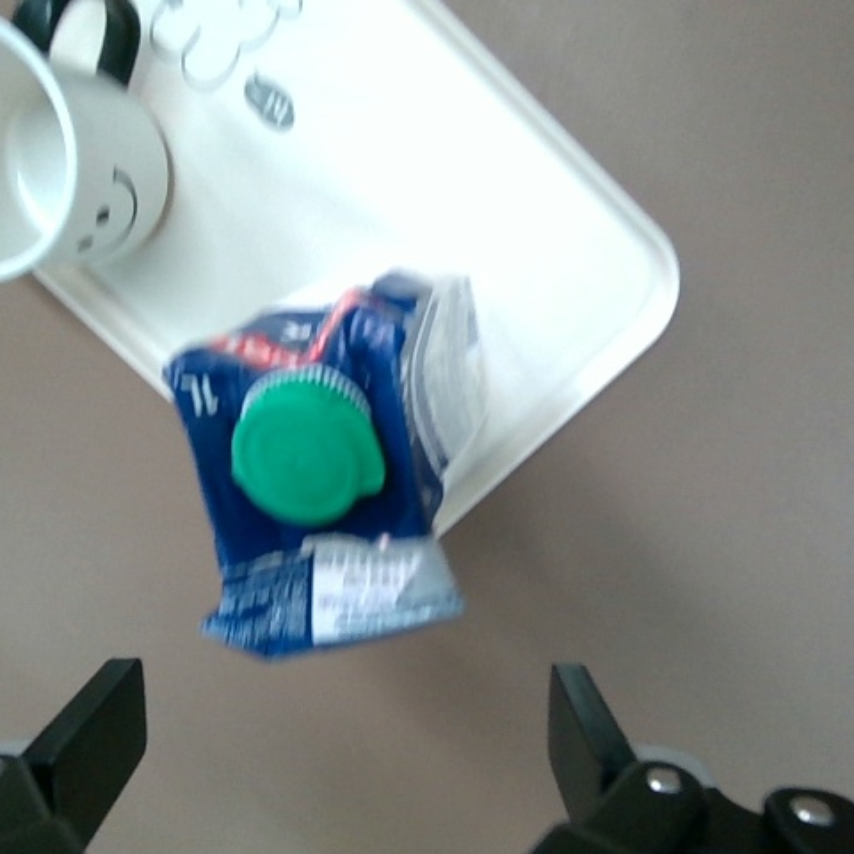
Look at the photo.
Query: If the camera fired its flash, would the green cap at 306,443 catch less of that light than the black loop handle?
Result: no
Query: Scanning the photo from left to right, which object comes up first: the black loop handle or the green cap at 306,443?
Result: the black loop handle
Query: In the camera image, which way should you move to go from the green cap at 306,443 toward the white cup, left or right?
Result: left
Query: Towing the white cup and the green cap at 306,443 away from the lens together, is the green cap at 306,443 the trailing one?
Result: yes
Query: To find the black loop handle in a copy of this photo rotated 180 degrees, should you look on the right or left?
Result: right
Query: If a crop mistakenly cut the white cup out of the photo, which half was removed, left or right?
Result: left
